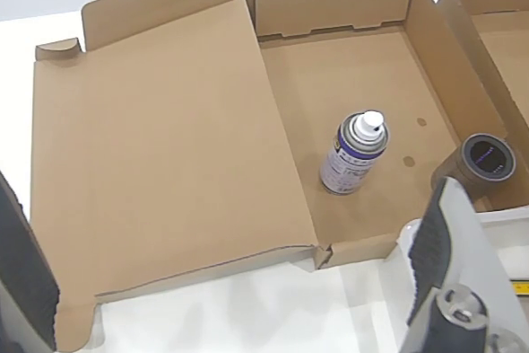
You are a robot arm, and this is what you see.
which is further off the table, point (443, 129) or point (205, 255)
point (205, 255)
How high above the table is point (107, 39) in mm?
24 millimeters
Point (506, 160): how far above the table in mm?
68 millimeters
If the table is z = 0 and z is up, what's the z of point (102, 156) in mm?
18 millimeters
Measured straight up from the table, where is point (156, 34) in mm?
34 millimeters
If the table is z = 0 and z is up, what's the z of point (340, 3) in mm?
40 millimeters
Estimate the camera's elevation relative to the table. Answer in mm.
422 millimeters
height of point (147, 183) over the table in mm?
30 millimeters
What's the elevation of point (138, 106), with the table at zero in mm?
28 millimeters
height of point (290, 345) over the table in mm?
0 millimeters
